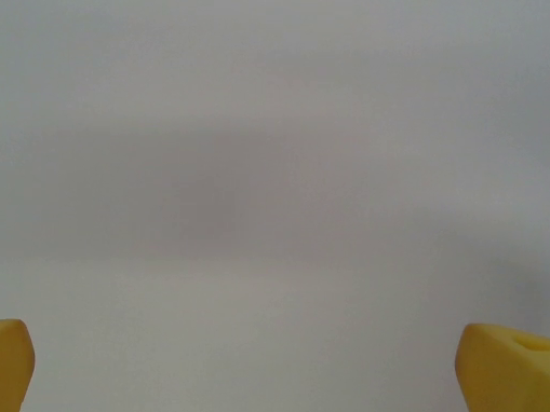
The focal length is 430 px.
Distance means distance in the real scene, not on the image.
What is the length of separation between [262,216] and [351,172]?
80 millimetres

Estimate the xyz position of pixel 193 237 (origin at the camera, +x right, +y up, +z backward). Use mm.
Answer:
(-58, -23, -301)

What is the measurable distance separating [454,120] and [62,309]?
1.101 ft

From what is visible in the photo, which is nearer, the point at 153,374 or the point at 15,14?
the point at 153,374

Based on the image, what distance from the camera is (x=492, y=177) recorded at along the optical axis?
345 mm

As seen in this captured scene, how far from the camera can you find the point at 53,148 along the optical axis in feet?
1.041

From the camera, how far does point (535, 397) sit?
76 mm

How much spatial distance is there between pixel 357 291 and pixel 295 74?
0.623 ft

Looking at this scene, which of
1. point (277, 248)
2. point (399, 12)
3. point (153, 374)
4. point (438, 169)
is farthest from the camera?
point (399, 12)

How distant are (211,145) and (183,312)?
130mm

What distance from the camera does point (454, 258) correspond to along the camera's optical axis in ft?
1.033

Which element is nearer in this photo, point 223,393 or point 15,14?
point 223,393

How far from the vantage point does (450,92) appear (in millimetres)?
374

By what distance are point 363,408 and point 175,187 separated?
0.640 ft

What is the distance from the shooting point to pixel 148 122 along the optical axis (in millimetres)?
334

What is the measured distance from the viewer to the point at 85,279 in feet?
0.926

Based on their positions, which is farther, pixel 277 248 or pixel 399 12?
pixel 399 12

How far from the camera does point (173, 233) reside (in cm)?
30.1

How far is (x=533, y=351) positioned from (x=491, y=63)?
0.378 meters

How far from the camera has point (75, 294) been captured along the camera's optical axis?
10.93 inches

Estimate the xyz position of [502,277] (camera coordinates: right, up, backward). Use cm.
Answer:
(16.1, -5.1, -31.3)

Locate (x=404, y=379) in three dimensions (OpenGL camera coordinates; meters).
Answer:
(0.082, -0.110, -0.279)

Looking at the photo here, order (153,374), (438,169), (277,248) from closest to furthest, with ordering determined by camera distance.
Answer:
(153,374) < (277,248) < (438,169)
